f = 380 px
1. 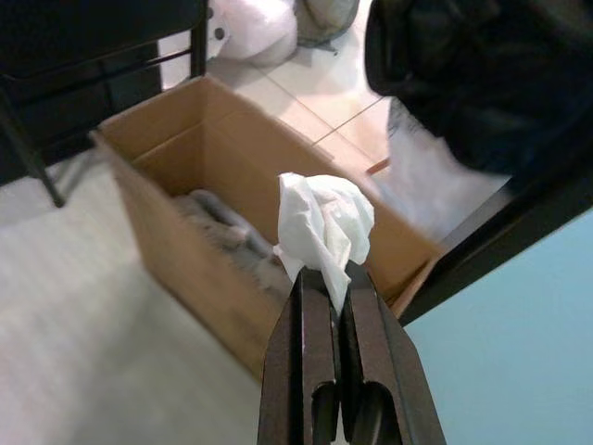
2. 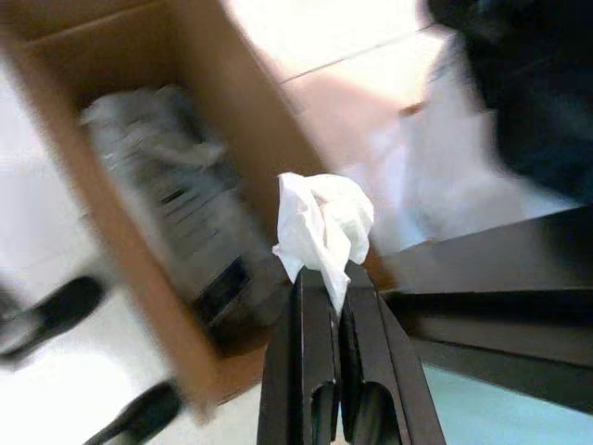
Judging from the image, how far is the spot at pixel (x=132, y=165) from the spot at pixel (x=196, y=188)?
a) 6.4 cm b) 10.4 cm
b
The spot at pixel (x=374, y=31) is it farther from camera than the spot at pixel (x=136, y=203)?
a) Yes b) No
a
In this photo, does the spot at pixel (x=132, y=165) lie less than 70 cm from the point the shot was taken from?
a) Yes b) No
a
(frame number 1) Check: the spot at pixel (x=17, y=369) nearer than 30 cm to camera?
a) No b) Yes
a
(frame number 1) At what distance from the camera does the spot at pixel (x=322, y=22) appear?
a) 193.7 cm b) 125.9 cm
b
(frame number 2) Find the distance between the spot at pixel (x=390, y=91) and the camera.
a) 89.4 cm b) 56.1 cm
a
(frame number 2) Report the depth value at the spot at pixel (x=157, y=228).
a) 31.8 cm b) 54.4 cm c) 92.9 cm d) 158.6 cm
b
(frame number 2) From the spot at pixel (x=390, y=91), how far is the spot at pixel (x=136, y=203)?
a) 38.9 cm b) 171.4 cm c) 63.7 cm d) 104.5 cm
c
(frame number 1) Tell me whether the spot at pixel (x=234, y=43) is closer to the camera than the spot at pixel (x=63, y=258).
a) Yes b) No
b
